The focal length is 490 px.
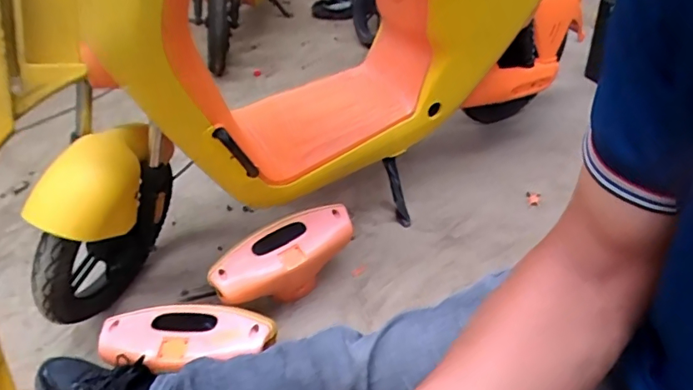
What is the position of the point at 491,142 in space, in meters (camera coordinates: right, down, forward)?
(0.430, -0.155, 1.452)

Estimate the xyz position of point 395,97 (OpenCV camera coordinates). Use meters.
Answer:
(0.116, -0.233, 1.163)

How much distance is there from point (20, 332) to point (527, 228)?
1254mm

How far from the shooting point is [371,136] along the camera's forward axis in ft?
3.671

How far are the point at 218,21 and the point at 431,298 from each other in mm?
1247

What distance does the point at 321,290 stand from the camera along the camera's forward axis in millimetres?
1103

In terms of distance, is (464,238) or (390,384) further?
(464,238)

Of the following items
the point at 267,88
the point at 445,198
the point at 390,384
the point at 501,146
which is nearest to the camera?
the point at 390,384

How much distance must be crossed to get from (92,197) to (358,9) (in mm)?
1380

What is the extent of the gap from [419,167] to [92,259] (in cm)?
84.0

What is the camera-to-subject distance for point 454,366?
0.338 meters

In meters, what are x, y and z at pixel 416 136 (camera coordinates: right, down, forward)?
(0.171, -0.144, 1.199)

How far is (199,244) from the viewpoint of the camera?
1279mm

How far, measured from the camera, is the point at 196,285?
1.160m

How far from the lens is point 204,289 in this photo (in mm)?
1133

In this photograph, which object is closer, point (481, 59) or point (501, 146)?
point (481, 59)

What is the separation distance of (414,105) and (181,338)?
0.700 m

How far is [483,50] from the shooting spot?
1.083 m

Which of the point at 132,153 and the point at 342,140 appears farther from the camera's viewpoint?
the point at 342,140

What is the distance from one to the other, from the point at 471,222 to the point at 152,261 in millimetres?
790

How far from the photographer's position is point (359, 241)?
1206mm

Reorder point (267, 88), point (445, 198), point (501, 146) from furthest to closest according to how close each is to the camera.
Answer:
point (267, 88) > point (501, 146) > point (445, 198)

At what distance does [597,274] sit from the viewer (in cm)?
33.6
